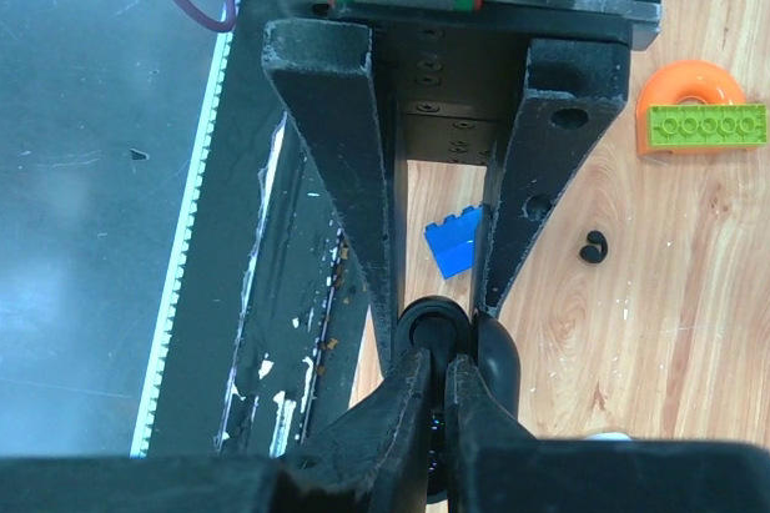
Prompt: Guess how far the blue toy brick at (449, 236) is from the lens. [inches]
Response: 16.2 in

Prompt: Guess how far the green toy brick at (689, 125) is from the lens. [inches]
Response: 16.7 in

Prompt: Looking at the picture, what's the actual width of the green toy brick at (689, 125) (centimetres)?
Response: 3.2 cm

